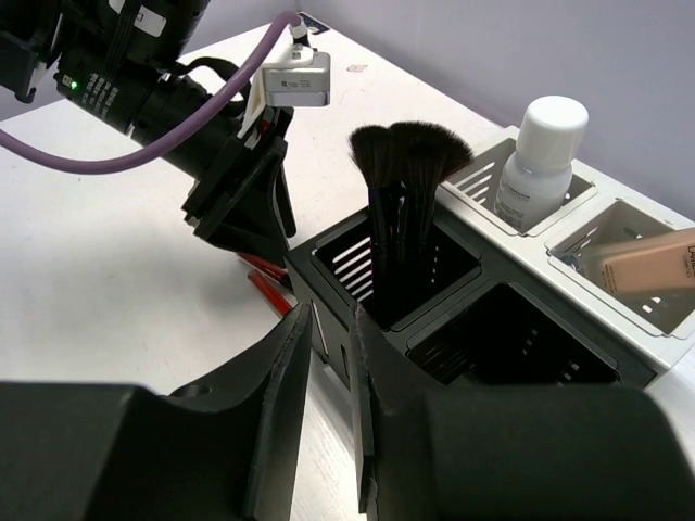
Query: Counting everything to the gripper's left as seen by the camera, is the square tan bottle at (649,266) one of the things counted?
Result: No
Query: Which answer, left or right, is the mistaken side of the gripper where the square tan bottle at (649,266) sits in the camera view?
Result: Left
Query: Viewed upside down, would the white-capped bottle at (536,174) look lower in the photo than the square tan bottle at (649,266)?
Result: Yes
